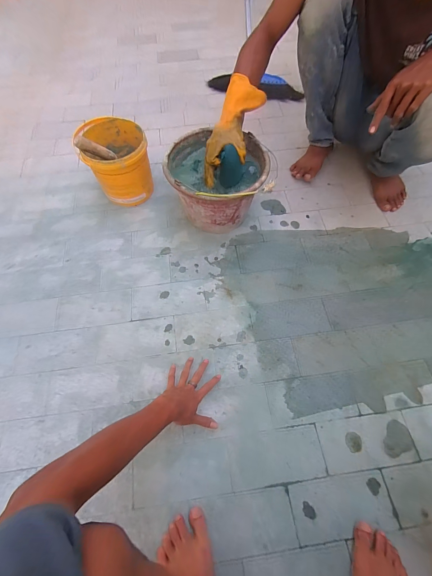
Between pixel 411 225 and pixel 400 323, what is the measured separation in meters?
0.36

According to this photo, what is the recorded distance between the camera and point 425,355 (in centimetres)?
69.1

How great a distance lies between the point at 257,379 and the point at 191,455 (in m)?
0.22

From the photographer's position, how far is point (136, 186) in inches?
34.00

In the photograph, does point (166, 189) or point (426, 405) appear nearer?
point (426, 405)

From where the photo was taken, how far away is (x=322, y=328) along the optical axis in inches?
28.69

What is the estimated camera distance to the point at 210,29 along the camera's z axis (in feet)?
5.18

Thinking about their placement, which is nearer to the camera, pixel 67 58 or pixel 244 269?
pixel 244 269

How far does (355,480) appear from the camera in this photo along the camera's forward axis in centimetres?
57.8

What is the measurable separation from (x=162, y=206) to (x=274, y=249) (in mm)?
404

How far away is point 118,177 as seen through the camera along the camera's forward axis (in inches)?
32.18

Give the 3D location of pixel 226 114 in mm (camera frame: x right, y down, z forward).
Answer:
(27, -448, 721)

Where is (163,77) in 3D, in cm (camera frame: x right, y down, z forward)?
(-25.4, -101.7, 134.4)

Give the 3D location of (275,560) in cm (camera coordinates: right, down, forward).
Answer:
(11.1, 51.1, 52.4)

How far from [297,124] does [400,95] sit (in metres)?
0.62

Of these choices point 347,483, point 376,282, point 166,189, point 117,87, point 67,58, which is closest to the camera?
point 347,483

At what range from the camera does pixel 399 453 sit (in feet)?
1.97

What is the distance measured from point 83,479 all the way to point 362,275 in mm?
791

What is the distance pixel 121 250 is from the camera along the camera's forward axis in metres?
0.86

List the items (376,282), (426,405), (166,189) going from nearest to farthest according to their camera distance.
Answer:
(426,405) < (376,282) < (166,189)

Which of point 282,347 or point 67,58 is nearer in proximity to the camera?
point 282,347

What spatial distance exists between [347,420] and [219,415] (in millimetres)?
289

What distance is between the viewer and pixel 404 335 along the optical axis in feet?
2.36
